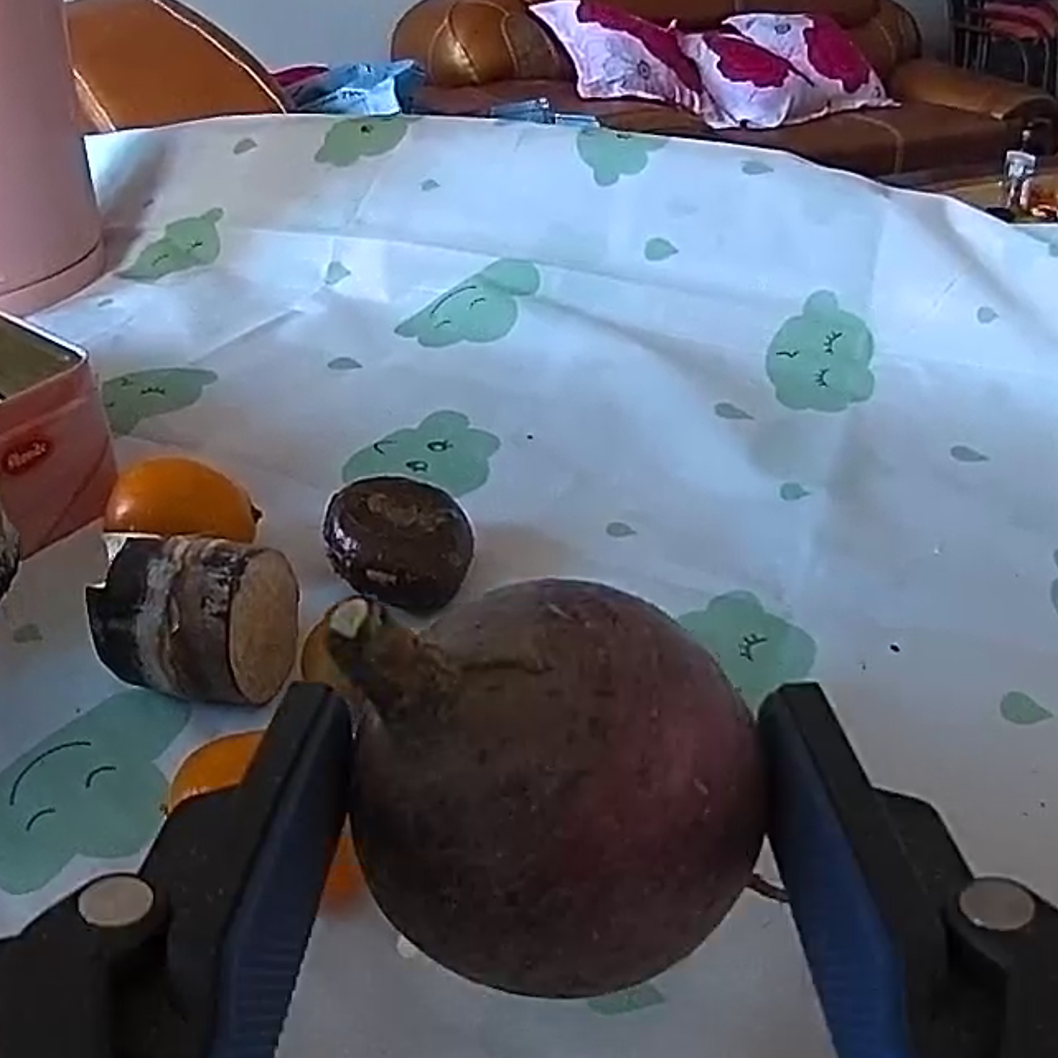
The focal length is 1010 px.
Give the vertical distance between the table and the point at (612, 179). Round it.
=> 4 centimeters
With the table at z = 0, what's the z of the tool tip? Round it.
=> 7 centimeters
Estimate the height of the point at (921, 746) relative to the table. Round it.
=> 0 centimeters
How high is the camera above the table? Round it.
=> 17 centimeters
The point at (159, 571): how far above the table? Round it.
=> 3 centimeters
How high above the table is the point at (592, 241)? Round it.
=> 2 centimeters
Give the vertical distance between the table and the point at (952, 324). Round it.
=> 2 centimeters
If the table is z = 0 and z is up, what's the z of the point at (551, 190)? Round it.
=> 4 centimeters
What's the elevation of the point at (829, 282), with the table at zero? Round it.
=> 2 centimeters
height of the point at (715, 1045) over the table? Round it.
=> 0 centimeters
